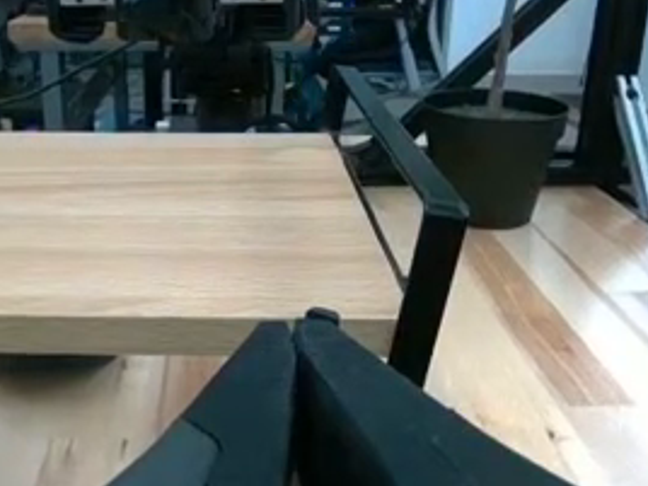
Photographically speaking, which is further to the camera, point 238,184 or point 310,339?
point 238,184

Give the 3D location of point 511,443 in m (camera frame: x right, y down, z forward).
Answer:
(0.089, 0.097, 0.396)

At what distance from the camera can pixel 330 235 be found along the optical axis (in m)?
0.253

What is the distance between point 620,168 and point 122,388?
0.549 metres

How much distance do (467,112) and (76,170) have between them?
0.431 meters

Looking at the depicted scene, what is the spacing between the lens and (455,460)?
0.221 ft

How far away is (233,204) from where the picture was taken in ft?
0.904

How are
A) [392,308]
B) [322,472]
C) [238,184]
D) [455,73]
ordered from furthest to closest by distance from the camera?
[455,73] → [238,184] → [392,308] → [322,472]

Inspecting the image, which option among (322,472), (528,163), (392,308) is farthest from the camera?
(528,163)

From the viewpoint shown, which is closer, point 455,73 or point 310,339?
point 310,339

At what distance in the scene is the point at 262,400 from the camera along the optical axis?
0.077 metres

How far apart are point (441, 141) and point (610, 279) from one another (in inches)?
6.66

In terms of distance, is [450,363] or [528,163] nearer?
[450,363]

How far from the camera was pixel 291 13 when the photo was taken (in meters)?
0.561

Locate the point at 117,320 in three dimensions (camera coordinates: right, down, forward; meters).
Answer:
(-0.054, 0.020, 0.199)

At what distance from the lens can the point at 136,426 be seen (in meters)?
0.385

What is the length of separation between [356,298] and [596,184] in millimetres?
631

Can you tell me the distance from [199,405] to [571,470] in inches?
13.38

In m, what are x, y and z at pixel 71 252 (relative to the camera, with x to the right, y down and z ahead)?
(-0.076, 0.003, 0.229)

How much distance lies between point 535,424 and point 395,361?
232mm

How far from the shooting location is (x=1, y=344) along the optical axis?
0.197 meters

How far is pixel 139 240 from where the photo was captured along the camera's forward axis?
0.797 ft

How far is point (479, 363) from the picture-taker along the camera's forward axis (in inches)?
18.36
